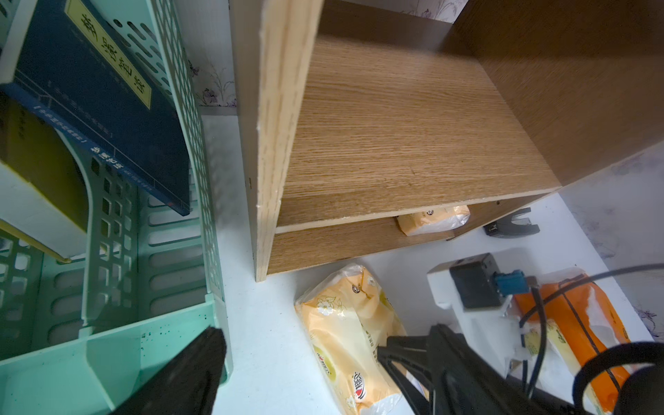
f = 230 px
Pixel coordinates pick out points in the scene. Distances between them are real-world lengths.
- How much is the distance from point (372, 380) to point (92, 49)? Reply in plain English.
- A string stretched from point (372, 380) to point (92, 49) would measure 0.380 m.
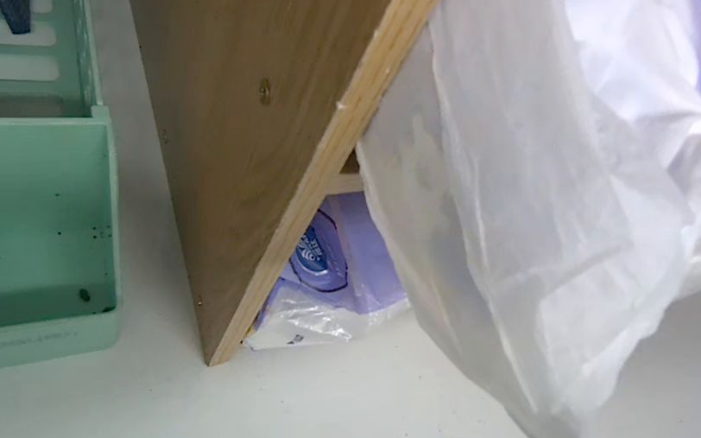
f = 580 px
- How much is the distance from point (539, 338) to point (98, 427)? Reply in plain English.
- A string stretched from point (539, 338) to point (98, 427) would measure 0.236 m.
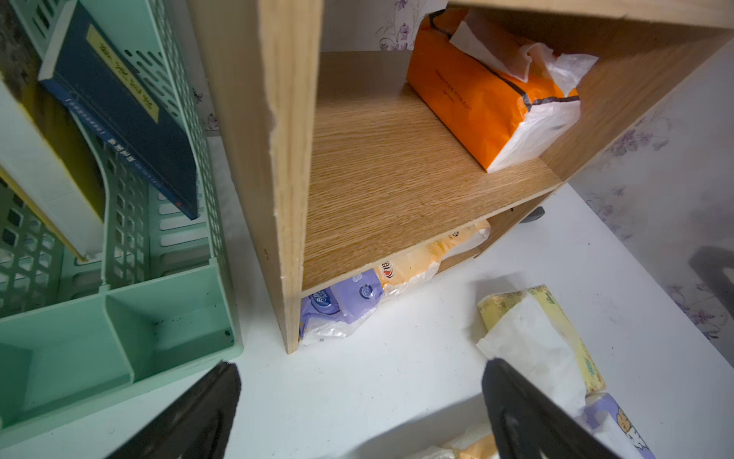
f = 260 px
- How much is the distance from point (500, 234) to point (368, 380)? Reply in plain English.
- A string stretched from point (500, 234) to point (368, 380) would measure 0.258 m.
